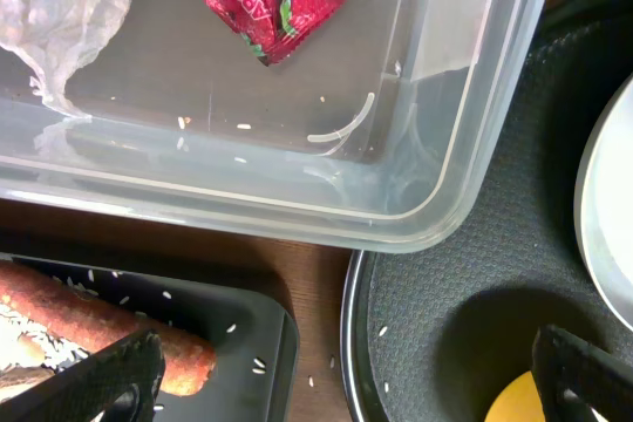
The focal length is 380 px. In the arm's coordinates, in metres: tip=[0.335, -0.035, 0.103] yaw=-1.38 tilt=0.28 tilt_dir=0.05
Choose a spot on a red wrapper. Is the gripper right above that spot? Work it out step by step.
Red wrapper: pixel (273, 21)
Where the gripper would land: (339, 238)
Offset right in the picture ≈ -0.030 m
Offset up in the picture ≈ 0.103 m
Picture right, in the arm's axes = (cos(yaw), sin(yaw)) = (cos(-1.38), sin(-1.38)) = (0.190, -0.982)
Picture up, in the arm's axes = (-sin(yaw), cos(yaw)) = (0.982, 0.190)
Move = offset right · picture right + offset up · picture up = -0.030 · (0.190, -0.982) + 0.103 · (0.982, 0.190) = (0.095, 0.049) m
Target = tip + move = (0.335, -0.035) + (0.095, 0.049) = (0.430, 0.014) m
Length of the move = √(0.095² + 0.049²) = 0.107 m
Lined up (within 0.02 m)? 0.107 ≥ 0.02, so no
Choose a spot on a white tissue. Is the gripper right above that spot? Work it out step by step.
White tissue: pixel (50, 34)
Where the gripper would land: (339, 238)
Offset right in the picture ≈ -0.122 m
Offset up in the picture ≈ 0.094 m
Picture right, in the arm's axes = (cos(yaw), sin(yaw)) = (cos(-1.38), sin(-1.38)) = (0.190, -0.982)
Picture up, in the arm's axes = (-sin(yaw), cos(yaw)) = (0.982, 0.190)
Move = offset right · picture right + offset up · picture up = -0.122 · (0.190, -0.982) + 0.094 · (0.982, 0.190) = (0.069, 0.138) m
Target = tip + move = (0.335, -0.035) + (0.069, 0.138) = (0.404, 0.103) m
Length of the move = √(0.069² + 0.138²) = 0.154 m
Lined up (within 0.02 m)? 0.154 ≥ 0.02, so no
